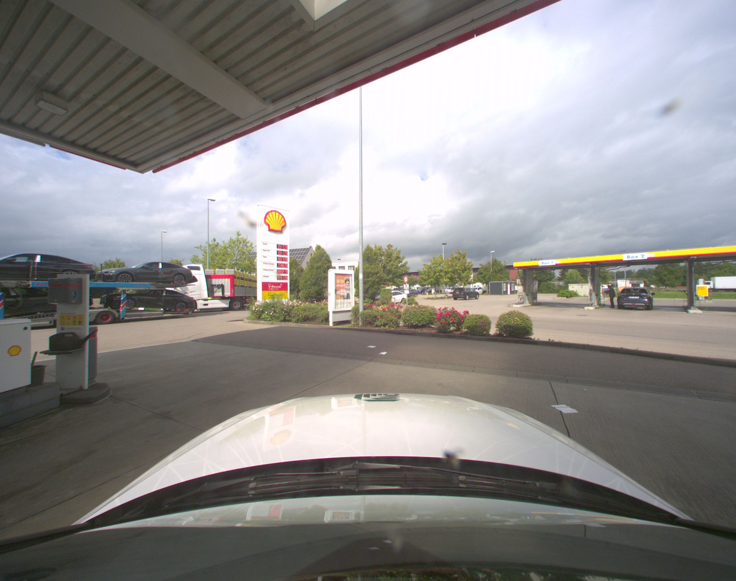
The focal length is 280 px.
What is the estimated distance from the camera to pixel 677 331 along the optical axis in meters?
10.5

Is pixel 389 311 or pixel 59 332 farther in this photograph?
pixel 389 311

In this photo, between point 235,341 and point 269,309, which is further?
point 269,309

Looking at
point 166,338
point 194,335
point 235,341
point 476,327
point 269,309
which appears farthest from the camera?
point 269,309

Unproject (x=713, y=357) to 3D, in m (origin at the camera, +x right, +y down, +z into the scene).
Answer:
(8.21, 1.64, 6.64)

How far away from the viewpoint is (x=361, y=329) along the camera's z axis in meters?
11.0

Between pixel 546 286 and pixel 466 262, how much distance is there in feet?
137

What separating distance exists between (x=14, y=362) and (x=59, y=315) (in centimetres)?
111

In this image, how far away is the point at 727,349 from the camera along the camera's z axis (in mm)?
7457

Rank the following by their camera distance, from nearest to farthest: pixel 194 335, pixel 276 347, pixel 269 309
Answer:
1. pixel 276 347
2. pixel 194 335
3. pixel 269 309

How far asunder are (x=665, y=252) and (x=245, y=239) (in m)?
67.4

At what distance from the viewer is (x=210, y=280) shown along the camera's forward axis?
2304 cm

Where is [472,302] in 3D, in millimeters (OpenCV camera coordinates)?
(10823, 1453, 29952)

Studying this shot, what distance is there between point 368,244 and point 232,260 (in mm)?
45501

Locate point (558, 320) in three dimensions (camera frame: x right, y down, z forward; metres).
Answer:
(9.33, 1.60, 13.89)

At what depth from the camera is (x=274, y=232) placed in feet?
58.0

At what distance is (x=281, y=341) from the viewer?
8.94 metres

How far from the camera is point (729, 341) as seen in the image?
8510 millimetres

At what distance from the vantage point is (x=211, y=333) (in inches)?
448

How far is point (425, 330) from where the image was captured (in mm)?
9998

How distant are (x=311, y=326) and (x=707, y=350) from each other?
12.9m

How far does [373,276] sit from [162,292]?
16328mm

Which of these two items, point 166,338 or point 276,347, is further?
point 166,338
